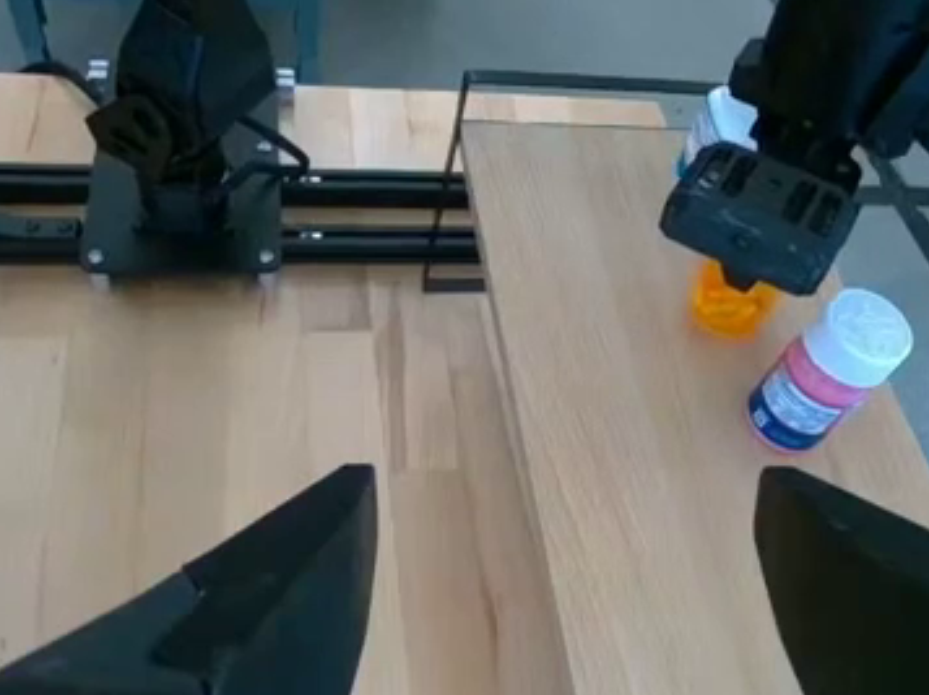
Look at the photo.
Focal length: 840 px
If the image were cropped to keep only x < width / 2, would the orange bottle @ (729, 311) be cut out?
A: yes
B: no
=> A: yes
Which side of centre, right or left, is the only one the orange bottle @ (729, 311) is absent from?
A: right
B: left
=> B: left
